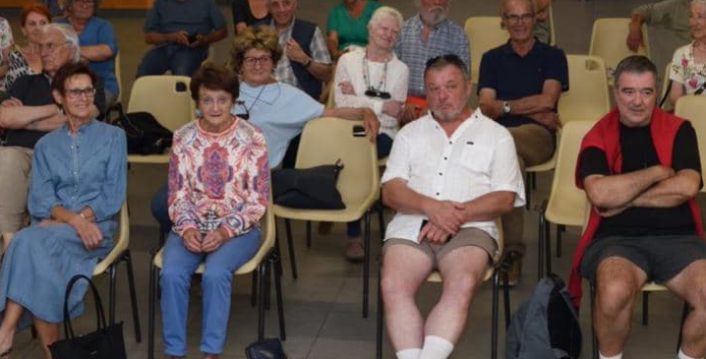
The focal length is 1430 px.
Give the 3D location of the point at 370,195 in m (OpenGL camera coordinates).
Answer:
(0.07, -0.06, -5.91)

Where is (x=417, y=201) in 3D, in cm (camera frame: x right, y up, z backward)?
(23, -8, -521)

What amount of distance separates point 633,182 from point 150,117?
2.62m

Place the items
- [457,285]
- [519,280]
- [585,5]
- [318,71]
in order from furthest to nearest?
[585,5] > [318,71] > [519,280] > [457,285]

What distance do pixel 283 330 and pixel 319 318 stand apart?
10.0 inches

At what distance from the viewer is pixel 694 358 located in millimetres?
4772

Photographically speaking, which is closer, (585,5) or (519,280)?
(519,280)

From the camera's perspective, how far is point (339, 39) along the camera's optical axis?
26.3 feet

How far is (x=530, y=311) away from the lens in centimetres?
509

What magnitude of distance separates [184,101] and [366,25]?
4.78 feet

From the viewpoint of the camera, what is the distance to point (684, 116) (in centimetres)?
645

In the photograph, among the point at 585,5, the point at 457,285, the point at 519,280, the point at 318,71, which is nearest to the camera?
the point at 457,285

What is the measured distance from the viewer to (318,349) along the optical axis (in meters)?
5.39

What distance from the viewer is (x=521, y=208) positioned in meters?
6.00

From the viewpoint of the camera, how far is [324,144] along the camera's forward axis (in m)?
6.07

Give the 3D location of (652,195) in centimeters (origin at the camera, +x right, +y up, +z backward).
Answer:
(104, -5, -500)

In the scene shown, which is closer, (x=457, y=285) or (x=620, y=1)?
(x=457, y=285)

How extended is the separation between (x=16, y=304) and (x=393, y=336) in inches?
53.2

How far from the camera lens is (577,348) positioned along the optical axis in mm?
5065

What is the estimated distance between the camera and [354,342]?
5.47 m

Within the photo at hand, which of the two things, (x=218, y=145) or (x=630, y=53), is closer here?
(x=218, y=145)

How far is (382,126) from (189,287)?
5.83 feet

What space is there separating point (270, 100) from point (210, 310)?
1451 mm
